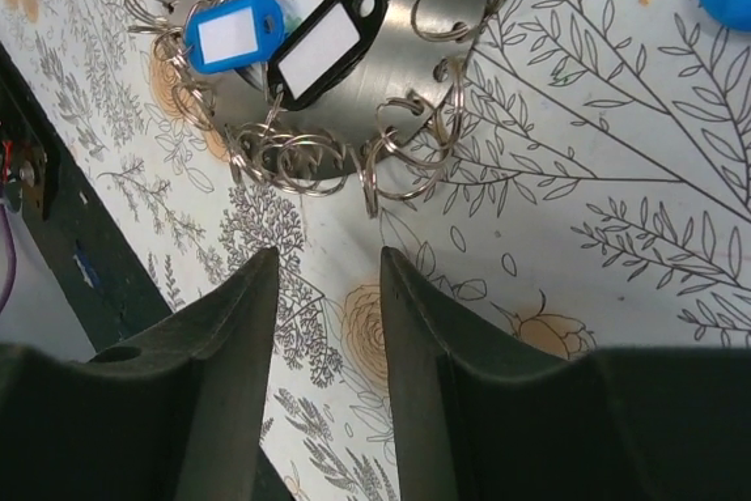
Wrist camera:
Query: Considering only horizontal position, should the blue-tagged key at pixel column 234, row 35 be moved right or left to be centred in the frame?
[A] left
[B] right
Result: [B]
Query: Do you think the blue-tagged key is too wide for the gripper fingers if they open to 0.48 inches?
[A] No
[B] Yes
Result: [B]
